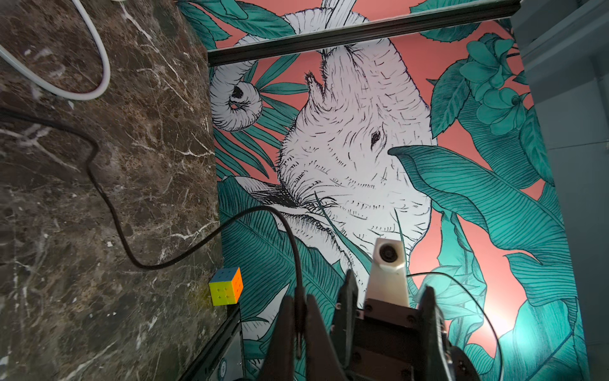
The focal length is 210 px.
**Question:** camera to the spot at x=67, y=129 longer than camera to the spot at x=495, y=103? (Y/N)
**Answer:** N

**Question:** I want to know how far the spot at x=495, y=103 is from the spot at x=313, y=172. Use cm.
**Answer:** 57.5 centimeters

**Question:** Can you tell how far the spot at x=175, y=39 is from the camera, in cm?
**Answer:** 47.5 centimeters

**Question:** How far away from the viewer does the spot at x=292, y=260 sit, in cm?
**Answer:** 64.1 centimeters

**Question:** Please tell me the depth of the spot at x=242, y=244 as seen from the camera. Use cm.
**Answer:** 65.6 centimeters

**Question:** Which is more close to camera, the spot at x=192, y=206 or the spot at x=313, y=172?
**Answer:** The spot at x=192, y=206

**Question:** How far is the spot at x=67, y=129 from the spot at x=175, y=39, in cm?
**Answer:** 34.4 centimeters

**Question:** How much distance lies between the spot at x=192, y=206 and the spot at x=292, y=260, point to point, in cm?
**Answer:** 32.4 centimeters

